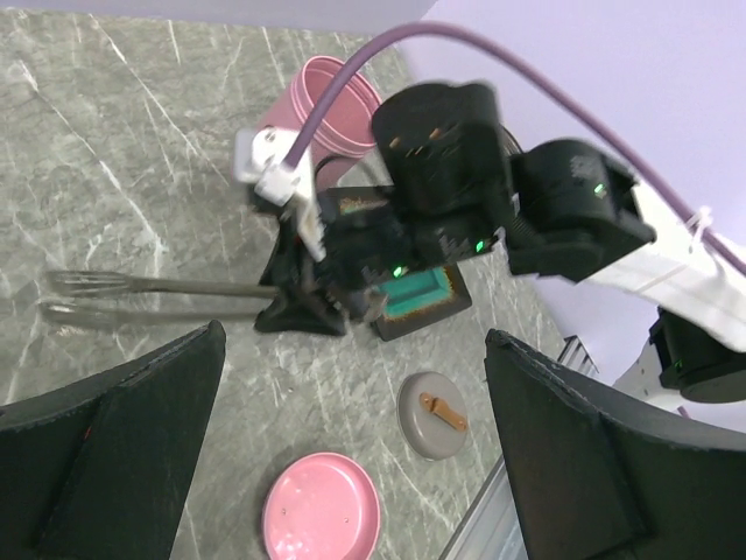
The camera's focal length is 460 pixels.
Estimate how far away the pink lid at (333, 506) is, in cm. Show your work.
Actual span ≈ 10.9 cm
Edge pixels: (265, 506), (379, 506)
Span in pixels = 379 - 265 = 114 px
Distance from the camera = focal length * actual span / span in pixels = 460 * 10.9 / 114 = 44.0 cm
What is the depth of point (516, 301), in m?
0.837
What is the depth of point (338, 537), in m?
0.427
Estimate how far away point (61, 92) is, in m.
0.425
